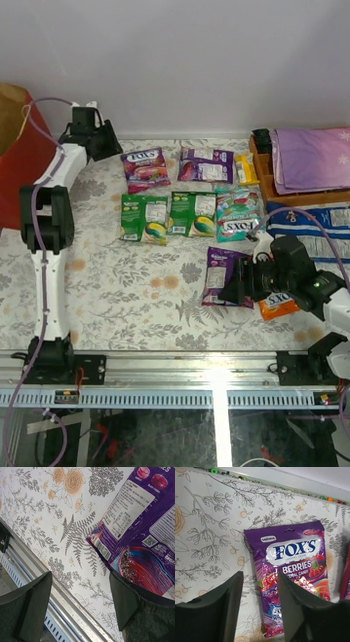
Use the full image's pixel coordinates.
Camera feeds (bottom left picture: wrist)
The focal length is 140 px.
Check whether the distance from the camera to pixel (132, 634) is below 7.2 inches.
yes
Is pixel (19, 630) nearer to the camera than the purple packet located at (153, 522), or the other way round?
Looks like pixel (19, 630).
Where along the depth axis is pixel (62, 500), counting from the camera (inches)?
10.4 inches, roughly.
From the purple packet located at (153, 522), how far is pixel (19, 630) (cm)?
Looks like 14.9 centimetres.
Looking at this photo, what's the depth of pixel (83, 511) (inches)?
Estimated at 9.4 inches.
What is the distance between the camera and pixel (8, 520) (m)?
Roughly 0.386 metres.
